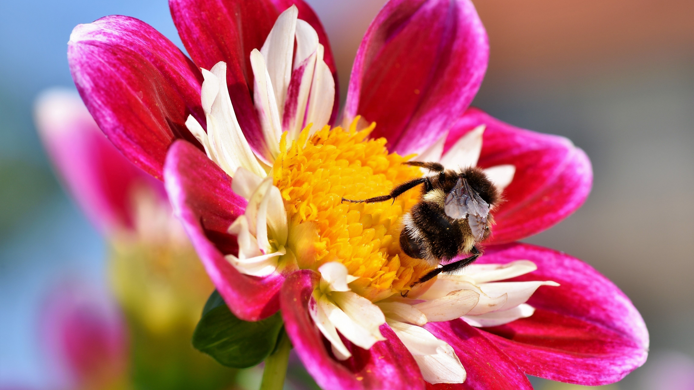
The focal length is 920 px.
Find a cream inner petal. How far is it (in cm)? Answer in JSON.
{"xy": [222, 125], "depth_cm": 10.1}
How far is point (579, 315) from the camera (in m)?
0.120
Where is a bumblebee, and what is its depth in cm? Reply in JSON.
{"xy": [445, 215], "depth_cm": 11.3}
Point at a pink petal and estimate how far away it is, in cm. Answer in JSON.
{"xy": [211, 228], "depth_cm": 9.7}
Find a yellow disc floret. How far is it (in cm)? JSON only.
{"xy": [346, 221], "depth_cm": 10.9}
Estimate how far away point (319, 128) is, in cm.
12.0
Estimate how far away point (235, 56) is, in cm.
11.3
